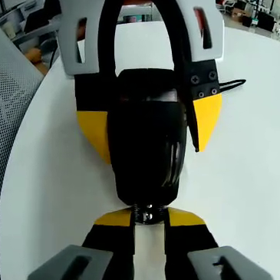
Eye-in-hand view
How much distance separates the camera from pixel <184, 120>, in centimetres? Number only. 8.8
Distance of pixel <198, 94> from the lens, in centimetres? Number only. 9.4
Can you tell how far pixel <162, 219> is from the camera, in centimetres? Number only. 11.2
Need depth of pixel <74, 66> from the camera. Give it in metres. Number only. 0.086
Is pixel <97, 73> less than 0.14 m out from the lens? yes
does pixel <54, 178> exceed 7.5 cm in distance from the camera yes
